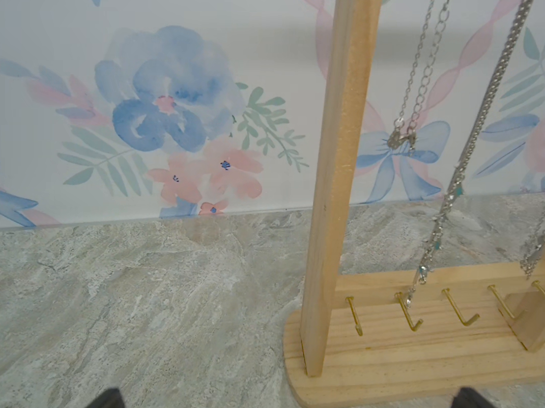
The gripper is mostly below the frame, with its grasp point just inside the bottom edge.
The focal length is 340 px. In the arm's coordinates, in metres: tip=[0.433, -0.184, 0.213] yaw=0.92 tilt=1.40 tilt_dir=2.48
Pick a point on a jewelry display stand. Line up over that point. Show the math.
Jewelry display stand: at (364, 353)
Spot straight below the gripper: below the picture
Error right in the picture ≈ 0.074 m
Error up in the picture ≈ 0.128 m
Picture right, in the arm's axes = (cos(yaw), sin(yaw)) = (cos(0.92), sin(0.92)) = (0.606, 0.796)
Picture up, in the arm's axes = (-sin(yaw), cos(yaw)) = (-0.796, 0.606)
Move = error right · picture right + error up · picture up = 0.074 · (0.606, 0.796) + 0.128 · (-0.796, 0.606) = (-0.057, 0.136) m
New position = tip + move = (0.433, -0.184) + (-0.057, 0.136) = (0.376, -0.048) m
Distance to move = √((-0.057)² + 0.136²) = 0.147 m
Lined up already (within 0.02 m)? 0.147 ≥ 0.02, so no
